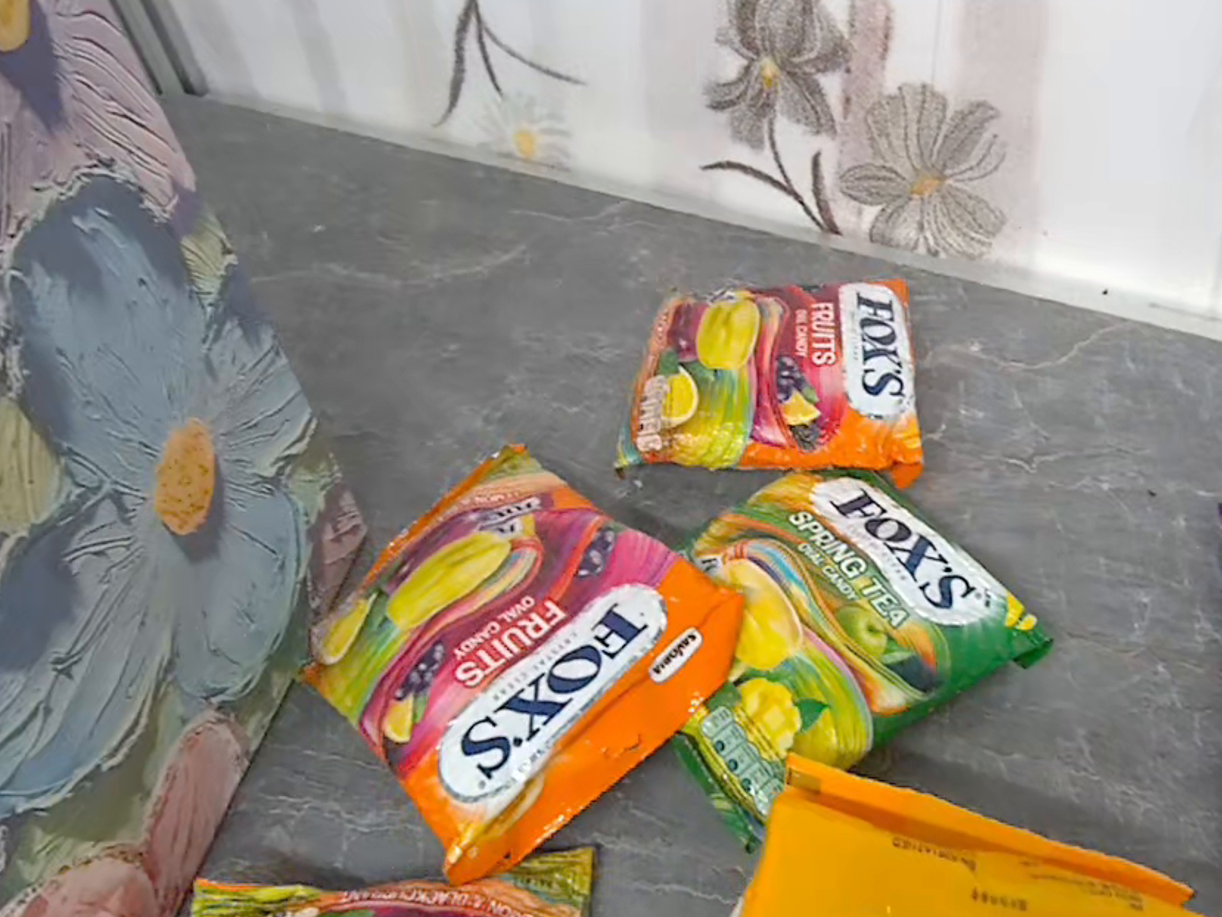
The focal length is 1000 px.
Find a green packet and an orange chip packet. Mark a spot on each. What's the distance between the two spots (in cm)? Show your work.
Green packet: pixel (874, 614), depth ≈ 39.0 cm
Orange chip packet: pixel (521, 656), depth ≈ 36.9 cm
Offset in the image plane ≈ 13.4 cm
Depth offset = 39.0 - 36.9 = 2.1 cm
Straight-line distance = √(offset in the image plane² + depth offset²) = √(13.4² + 2.1²) = 13.6 cm
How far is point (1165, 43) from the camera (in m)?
0.486
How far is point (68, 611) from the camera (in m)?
0.274
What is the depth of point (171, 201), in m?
0.315
